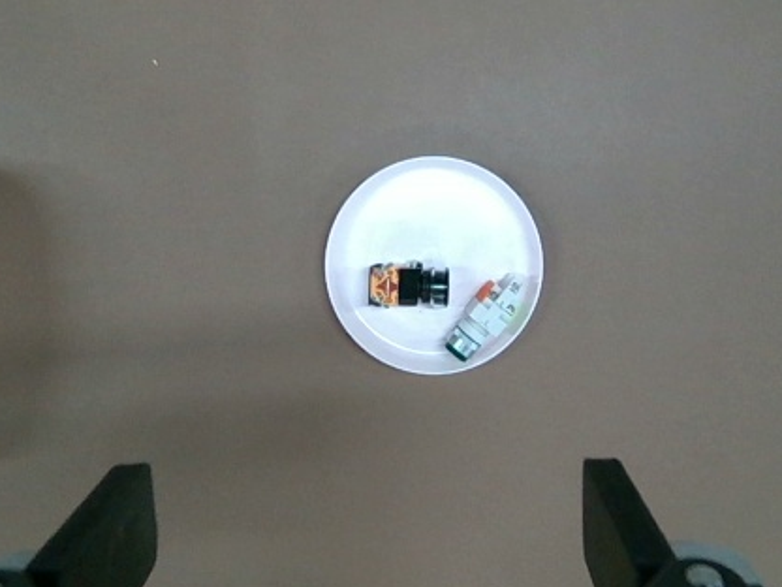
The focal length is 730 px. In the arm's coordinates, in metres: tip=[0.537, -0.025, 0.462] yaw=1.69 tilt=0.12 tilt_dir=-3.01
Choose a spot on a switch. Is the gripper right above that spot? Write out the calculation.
Switch: pixel (412, 290)
Going straight down, the gripper lands at: (399, 286)
Offset right in the image ≈ 0.011 m
Offset up in the image ≈ -0.004 m
Image right, in the arm's axes = (cos(yaw), sin(yaw)) = (cos(1.69), sin(1.69)) = (-0.119, 0.993)
Image up, in the arm's axes = (-sin(yaw), cos(yaw)) = (-0.993, -0.119)
Move = offset right × image right + offset up × image up = 0.011 × (-0.119, 0.993) + (-0.004) × (-0.993, -0.119) = (0.003, 0.011) m
Goal = tip + move = (0.537, -0.025) + (0.003, 0.011) = (0.540, -0.014) m
Distance to move = √(0.003² + 0.011²) = 0.011 m
Lined up (within 0.02 m)? 0.011 < 0.02, so yes
